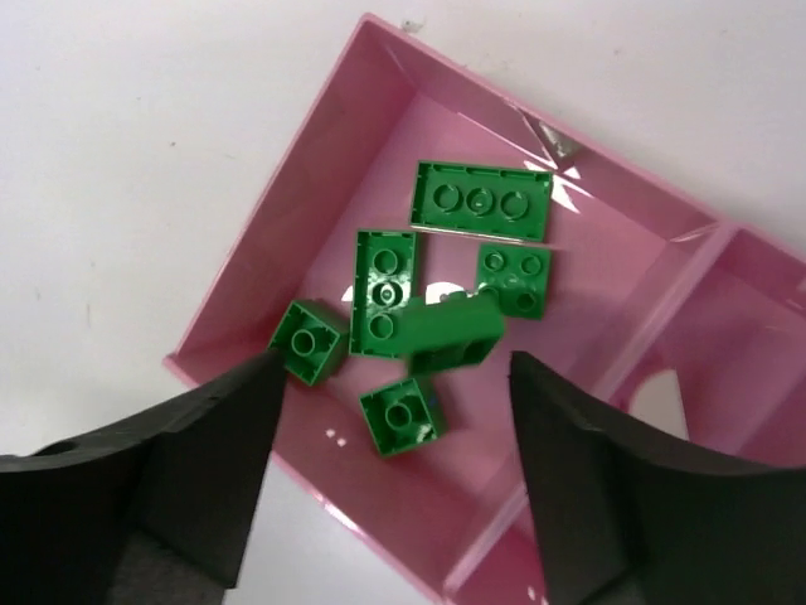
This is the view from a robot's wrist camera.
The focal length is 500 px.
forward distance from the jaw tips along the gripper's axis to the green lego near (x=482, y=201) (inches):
4.0
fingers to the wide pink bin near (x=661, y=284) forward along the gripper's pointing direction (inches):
1.4
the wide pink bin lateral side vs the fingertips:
right
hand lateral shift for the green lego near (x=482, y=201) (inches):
1.5 to the right
